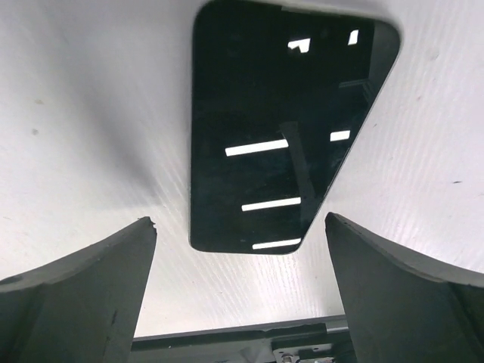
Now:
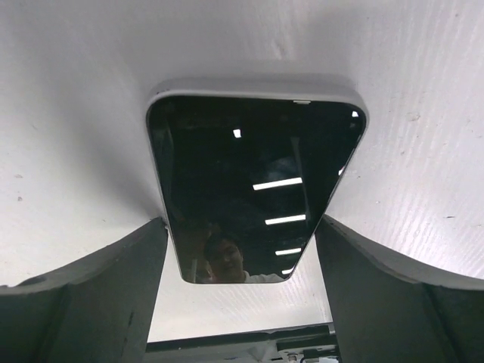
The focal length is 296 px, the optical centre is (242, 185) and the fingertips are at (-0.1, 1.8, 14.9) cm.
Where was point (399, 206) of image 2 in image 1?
[409, 165]
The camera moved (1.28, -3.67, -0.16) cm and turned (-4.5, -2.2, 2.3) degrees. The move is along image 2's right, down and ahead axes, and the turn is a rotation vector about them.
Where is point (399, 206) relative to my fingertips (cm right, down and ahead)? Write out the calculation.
Match in image 1: (409, 165)
Lens distortion: small
With the camera's turn undone = (409, 165) rotated by (4.5, 2.2, -2.3) degrees = (425, 134)
Shift in y = 134 - 206 = -72 px
Pixels from centre = 134 - 185 = -51 px
Depth = (focal length · move down - pixels from centre · move ahead) / shift = (296 · (-3.67) - (-51) · (-0.16)) / (-72) = (-1086.32 - 8.16) / (-72) = -1094.48 / (-72) = 15.2 cm
Right of the camera = (x - centre x) · depth / focal length = (399 - 242) · 15.2 / 296 = 8.1 cm
Down from the camera = (y - centre y) · depth / focal length = (206 - 185) · 15.2 / 296 = 1.1 cm
From the fingertips = (right, down, depth) - fingertips = (8.1, 1.1, 15.2) - (-0.1, 1.8, 14.9) = (8.2, -0.7, 0.3) cm
If I closed now, would that point be between the fingertips? no
